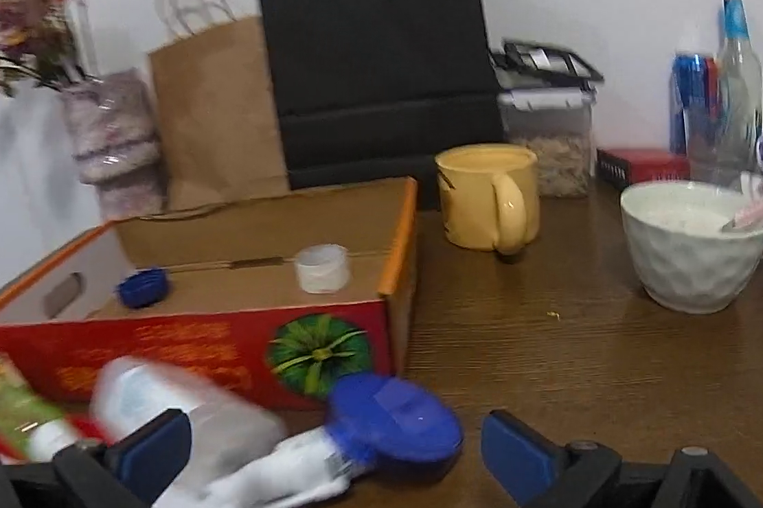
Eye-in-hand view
Perspective aside, which is smaller, the yellow mug or the blue cap at (389, 418)?
The blue cap

Is the small white cap at (321, 266) narrow enough for the fingers, given they open to 1.8 centimeters? (Y/N)
N

Horizontally in the photo, is the path from the cardboard box at (236, 319) to the yellow mug to the right or to the left?
Right

Getting the small white cap at (321, 266) to the yellow mug means moving it which way on screen, right or left?
Right

If the blue cap at (389, 418) marks the destination, how far should the yellow mug at (488, 182) travel left/right, up/down and forward/back as the camera sees it? In cm, please.
10.4 centimeters left, 15.0 centimeters down, 19.3 centimeters back

Benchmarked against the small white cap at (321, 266), is the cardboard box at (236, 319) farther or closer from the viewer's standpoint?
Closer

